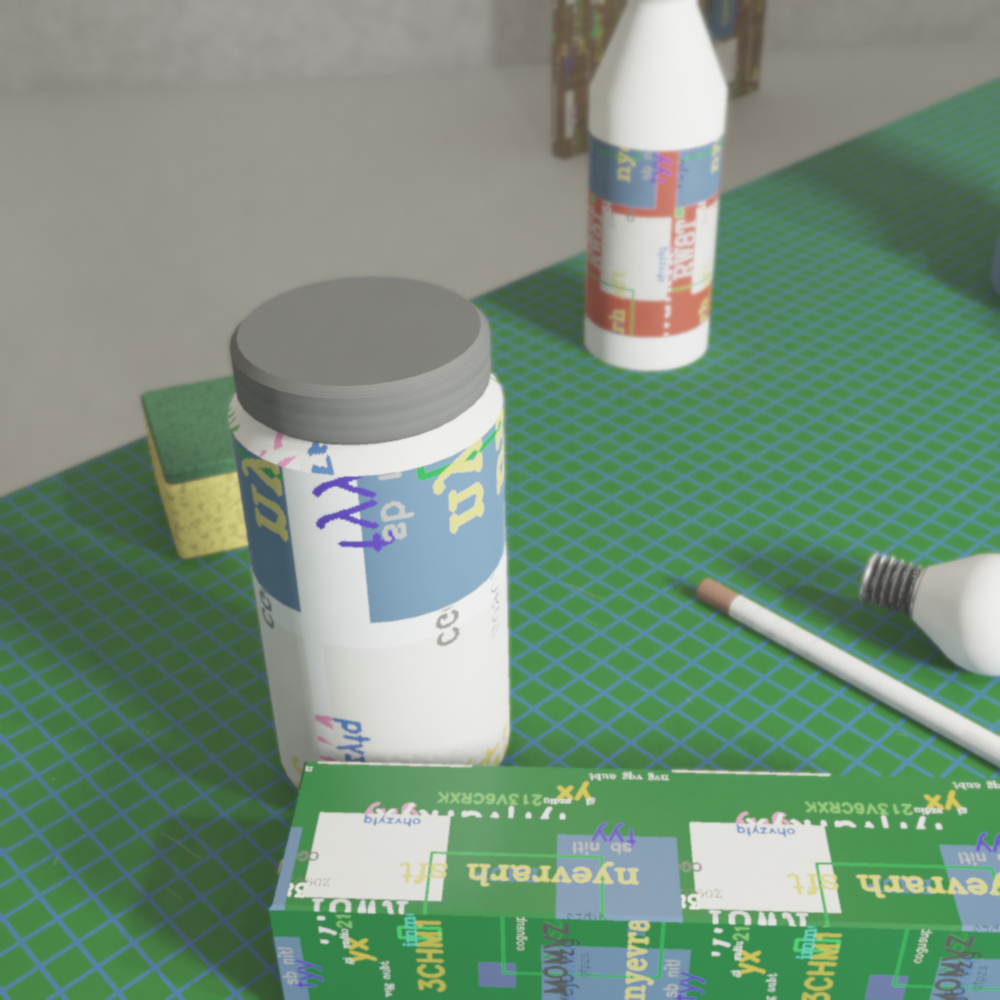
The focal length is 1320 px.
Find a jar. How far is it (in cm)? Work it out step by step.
Pixel: (375, 521)
Endpoints: (247, 540), (504, 512)
Apparent size = √((504 − 247)² + (540 − 512)²) = 259 px
Actual size ≈ 6.3 cm
Distance = focal length × actual size / apparent size = 1320 × 6.3 / 259 = 32.1 cm
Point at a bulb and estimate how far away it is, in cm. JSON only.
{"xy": [945, 604], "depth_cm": 39.2}
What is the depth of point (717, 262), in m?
0.662
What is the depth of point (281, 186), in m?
2.865
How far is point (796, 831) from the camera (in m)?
0.303
